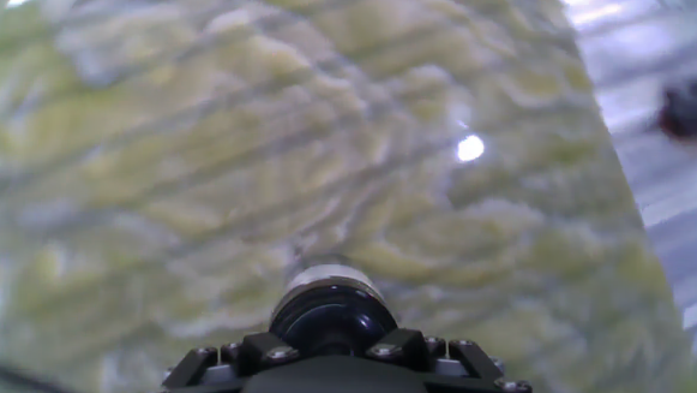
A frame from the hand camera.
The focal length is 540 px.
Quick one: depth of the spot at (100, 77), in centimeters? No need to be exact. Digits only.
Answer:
35
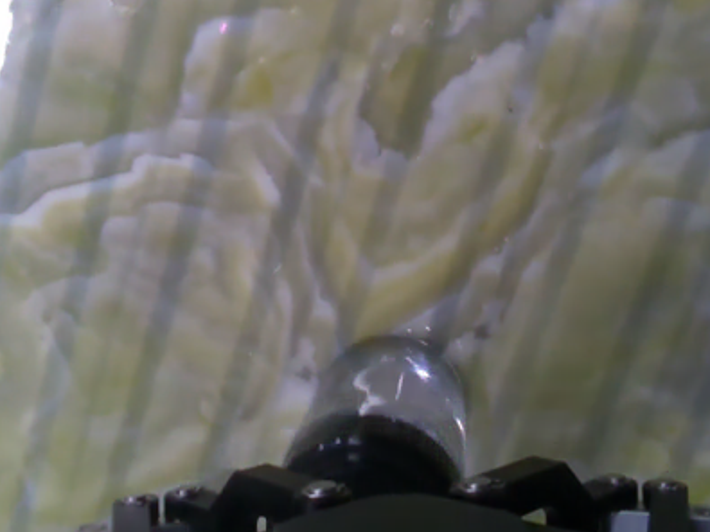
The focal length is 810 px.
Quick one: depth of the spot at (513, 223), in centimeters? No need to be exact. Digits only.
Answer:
34
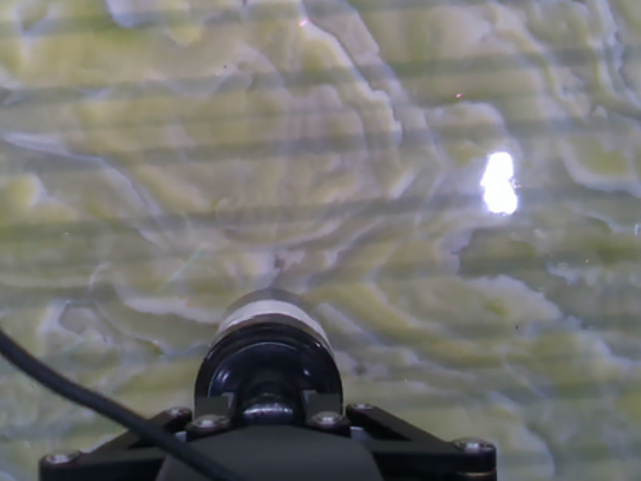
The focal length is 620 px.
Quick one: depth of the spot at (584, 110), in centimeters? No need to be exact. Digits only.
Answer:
38
